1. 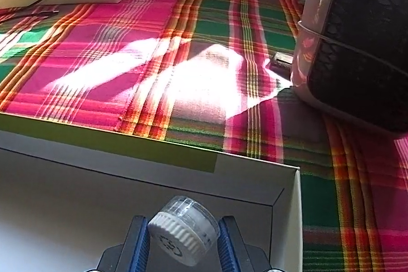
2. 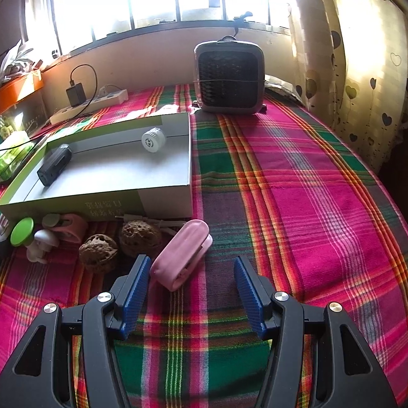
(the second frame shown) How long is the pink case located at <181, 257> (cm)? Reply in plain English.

Probably 4.7 centimetres.

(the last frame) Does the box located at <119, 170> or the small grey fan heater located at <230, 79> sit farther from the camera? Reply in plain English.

That's the small grey fan heater.

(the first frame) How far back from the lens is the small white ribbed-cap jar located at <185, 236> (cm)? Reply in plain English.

Roughly 10.4 centimetres from the viewpoint.

